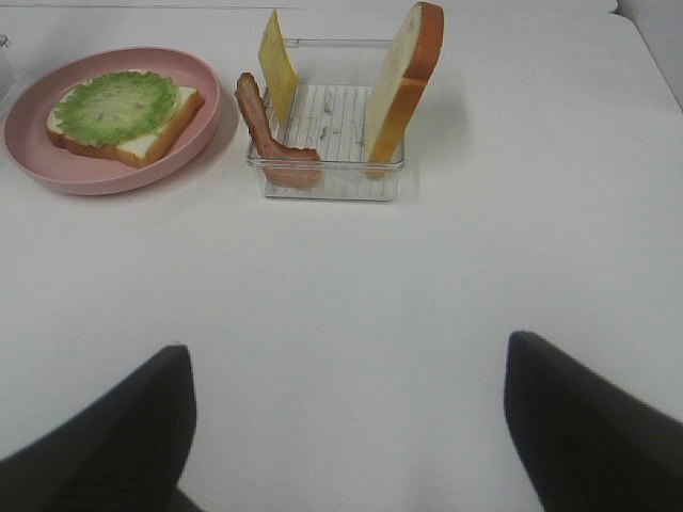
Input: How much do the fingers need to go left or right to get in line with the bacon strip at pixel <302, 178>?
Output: left by 2.7 centimetres
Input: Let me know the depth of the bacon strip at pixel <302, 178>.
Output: 45.5 centimetres
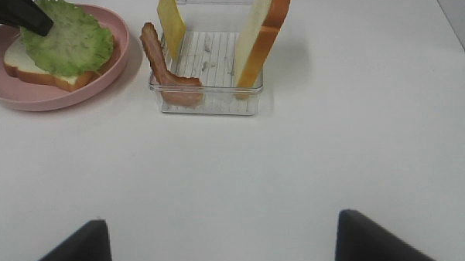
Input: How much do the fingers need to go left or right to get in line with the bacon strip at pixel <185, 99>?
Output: left by 3.1 centimetres
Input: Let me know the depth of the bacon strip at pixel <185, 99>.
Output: 45.5 centimetres
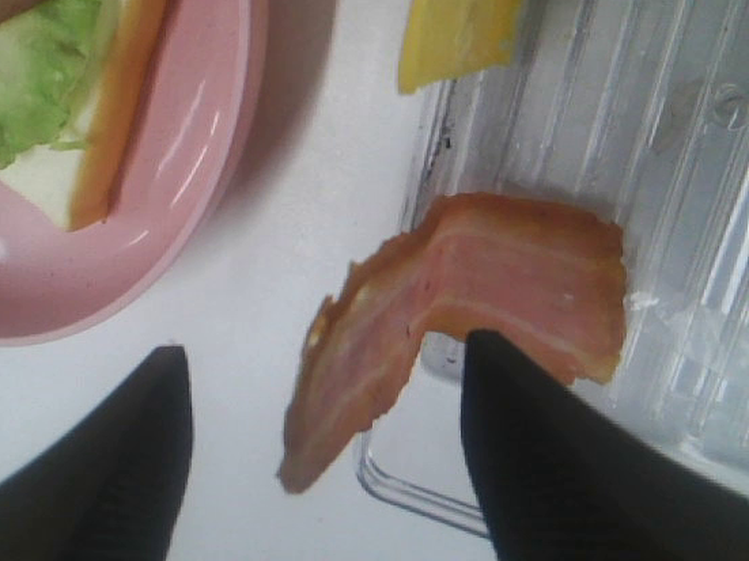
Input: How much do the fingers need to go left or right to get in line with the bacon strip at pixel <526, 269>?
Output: right by 5.5 centimetres
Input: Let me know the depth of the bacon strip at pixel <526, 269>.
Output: 17.3 centimetres
